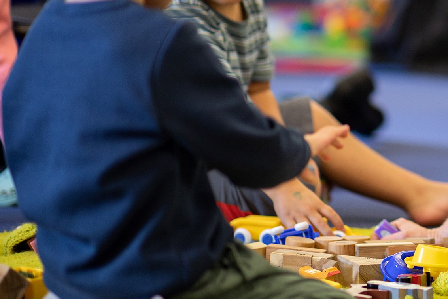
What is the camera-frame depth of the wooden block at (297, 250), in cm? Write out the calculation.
Edge pixels: (266, 254), (330, 254)
Real span across the view ~ 7.2 cm
Span in the image = 330 - 266 = 64 px
Focal length ~ 3910 px
Depth = focal length * real span / span in the image = 3910 * 7.2 / 64 = 439.9 cm
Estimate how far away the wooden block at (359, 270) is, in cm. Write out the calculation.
Edge pixels: (335, 265), (380, 265)
Real span across the view ~ 4.9 cm
Span in the image = 380 - 335 = 45 px
Depth = focal length * real span / span in the image = 3910 * 4.9 / 45 = 425.8 cm
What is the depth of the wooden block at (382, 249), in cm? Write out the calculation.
Edge pixels: (355, 248), (414, 248)
Real span across the view ~ 6.6 cm
Span in the image = 414 - 355 = 59 px
Depth = focal length * real span / span in the image = 3910 * 6.6 / 59 = 437.4 cm
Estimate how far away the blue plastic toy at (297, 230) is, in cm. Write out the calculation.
Edge pixels: (259, 240), (317, 232)
Real span across the view ~ 6.6 cm
Span in the image = sqrt((317 - 259)**2 + (240 - 232)**2) = 59 px
Depth = focal length * real span / span in the image = 3910 * 6.6 / 59 = 437.4 cm
